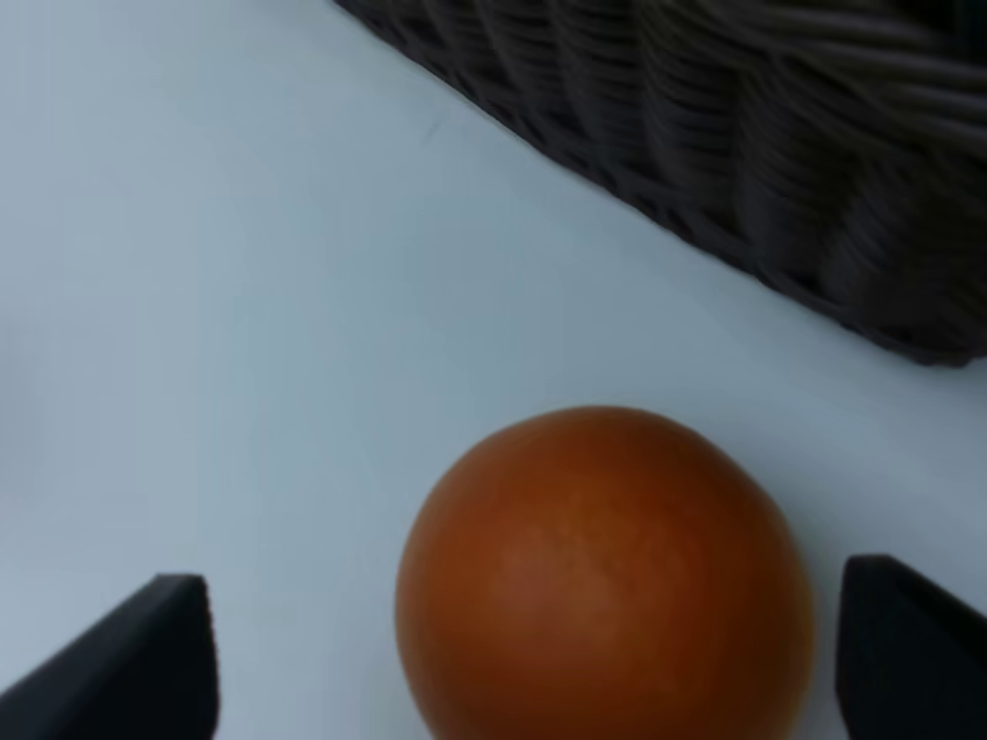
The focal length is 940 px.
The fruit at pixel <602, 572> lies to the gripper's right.
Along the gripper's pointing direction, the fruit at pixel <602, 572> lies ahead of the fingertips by 0.4 in.
